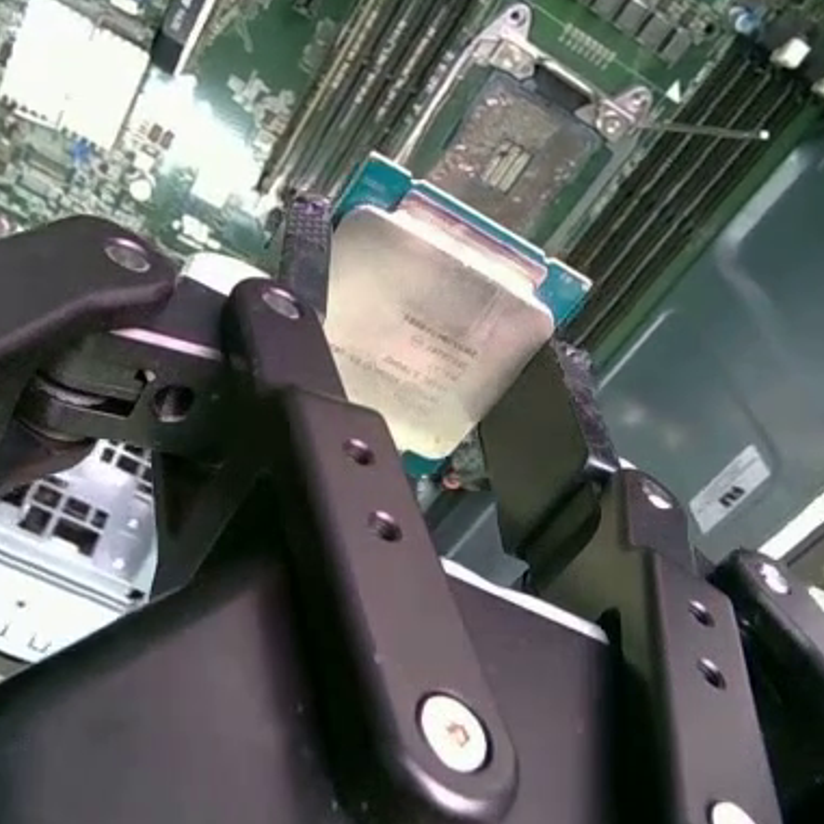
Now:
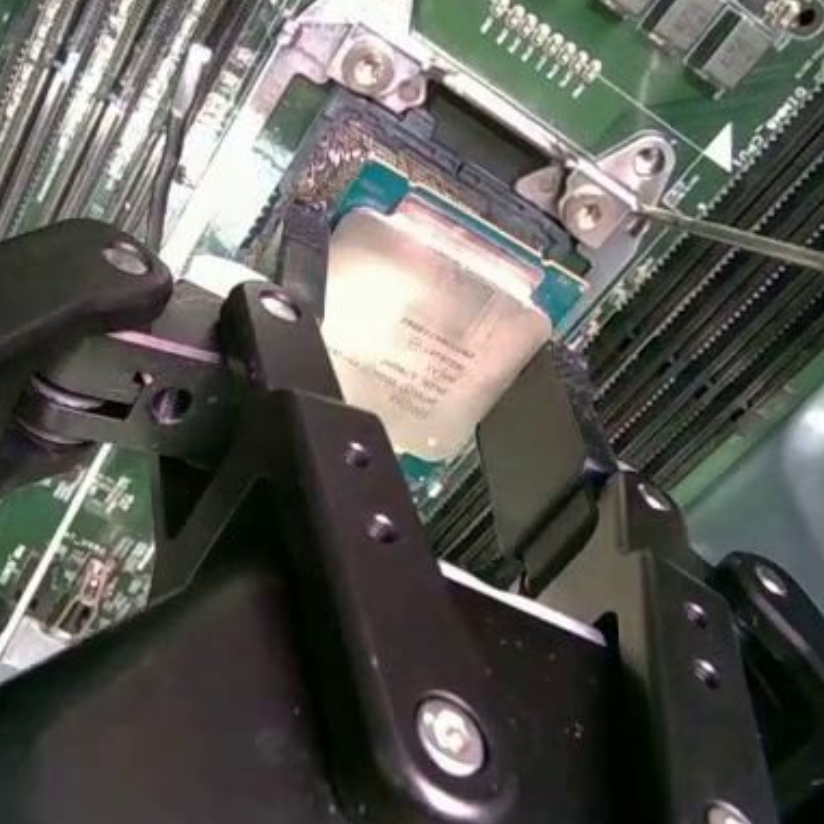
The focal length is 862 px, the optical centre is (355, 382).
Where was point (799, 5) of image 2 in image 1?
[704, 23]
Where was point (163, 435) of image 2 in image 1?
on the gripper
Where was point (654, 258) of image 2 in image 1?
[643, 149]
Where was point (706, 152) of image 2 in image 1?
[667, 94]
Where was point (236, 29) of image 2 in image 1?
[447, 43]
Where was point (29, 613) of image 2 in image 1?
hidden
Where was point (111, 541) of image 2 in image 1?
hidden
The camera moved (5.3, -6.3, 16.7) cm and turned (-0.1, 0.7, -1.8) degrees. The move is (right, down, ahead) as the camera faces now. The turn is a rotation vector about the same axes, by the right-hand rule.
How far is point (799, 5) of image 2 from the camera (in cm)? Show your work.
In image 1: (704, 23)
Lens distortion: small
With the camera's turn undone = (704, 23) rotated by (0.1, -0.7, 1.8) degrees = (703, 34)
Parallax in x = 703 − 799 = -96 px
Pixels from centre = 703 − 355 = 348 px
Depth = (focal length × move right − pixels from centre × move ahead) / parallax = (862 × 5.3 − 348 × 16.7) / (-96) = (4568.6 − 5811.6) / (-96) = -1243 / (-96) = 12.9 cm
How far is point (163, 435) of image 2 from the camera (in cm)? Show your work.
In image 1: it moves with the camera, so can't triangulate
Depth by eye ≈ 10.6 cm
